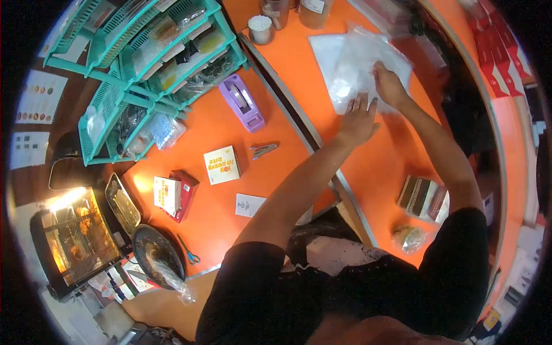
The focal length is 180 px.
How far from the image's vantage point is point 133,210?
67.1 centimetres

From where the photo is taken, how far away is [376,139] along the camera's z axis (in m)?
0.495

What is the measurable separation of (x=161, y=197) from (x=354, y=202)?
0.659 meters

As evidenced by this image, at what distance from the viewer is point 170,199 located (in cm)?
51.5

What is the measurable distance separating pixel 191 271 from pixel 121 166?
2.232 ft

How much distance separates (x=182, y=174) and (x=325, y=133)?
0.517m

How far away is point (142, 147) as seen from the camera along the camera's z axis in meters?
0.552

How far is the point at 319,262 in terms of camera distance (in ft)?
0.969

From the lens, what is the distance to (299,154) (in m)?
0.592

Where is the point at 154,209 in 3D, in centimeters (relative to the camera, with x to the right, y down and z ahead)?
(-62.7, 17.4, 68.8)

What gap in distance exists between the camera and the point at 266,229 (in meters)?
0.276

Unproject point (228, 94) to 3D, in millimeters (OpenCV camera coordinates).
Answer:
(-171, -257, 510)

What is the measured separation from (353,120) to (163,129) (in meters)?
0.623

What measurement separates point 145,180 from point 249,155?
58.0cm

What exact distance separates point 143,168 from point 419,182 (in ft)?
3.736

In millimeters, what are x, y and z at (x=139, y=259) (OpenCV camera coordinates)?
(-753, 449, 624)

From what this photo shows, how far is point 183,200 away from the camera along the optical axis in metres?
0.561

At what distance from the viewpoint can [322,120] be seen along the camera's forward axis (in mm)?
479
